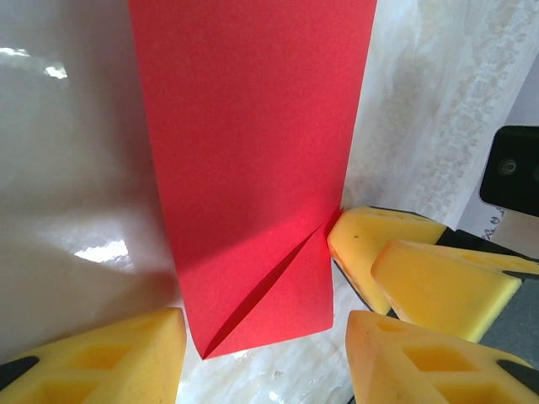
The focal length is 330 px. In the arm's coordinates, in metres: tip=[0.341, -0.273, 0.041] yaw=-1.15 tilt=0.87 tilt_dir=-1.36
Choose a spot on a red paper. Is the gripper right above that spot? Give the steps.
Red paper: at (251, 82)
Spot straight below the gripper: (212, 284)
Error right in the picture: about 0.022 m
Error up in the picture: about 0.058 m
Picture right, in the arm's axes = (cos(yaw), sin(yaw)) = (cos(-1.15), sin(-1.15)) = (0.408, -0.913)
Picture up, in the arm's axes = (-sin(yaw), cos(yaw)) = (0.913, 0.408)
Move = error right * picture right + error up * picture up = 0.022 * (0.408, -0.913) + 0.058 * (0.913, 0.408) = (0.062, 0.004) m
New position = tip + move = (0.341, -0.273) + (0.062, 0.004) = (0.403, -0.269) m
Length of the move = sqrt(0.062^2 + 0.004^2) = 0.062 m
Lined up (within 0.02 m)? 0.062 >= 0.02, so no
